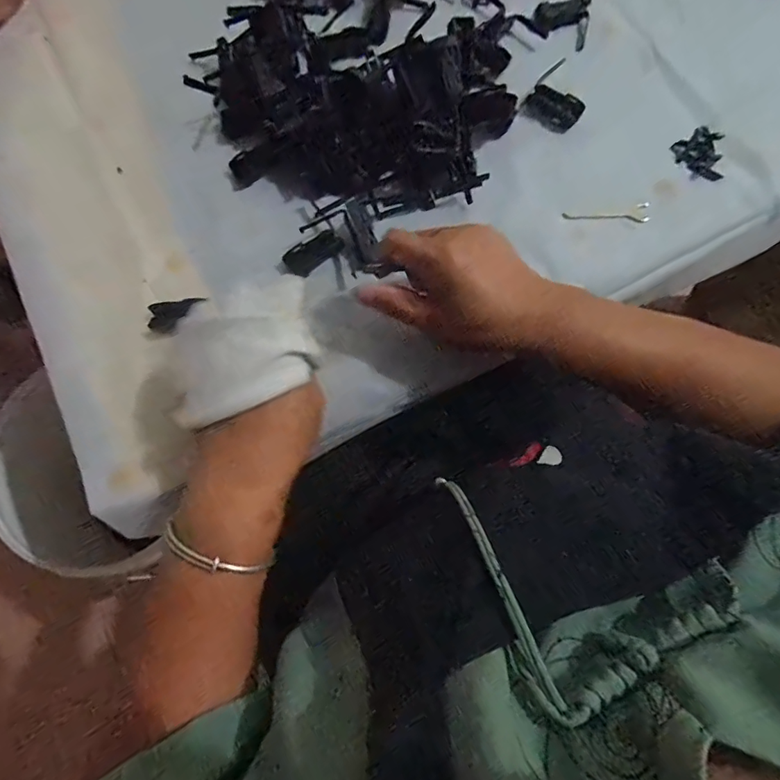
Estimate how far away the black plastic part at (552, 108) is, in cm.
39.5
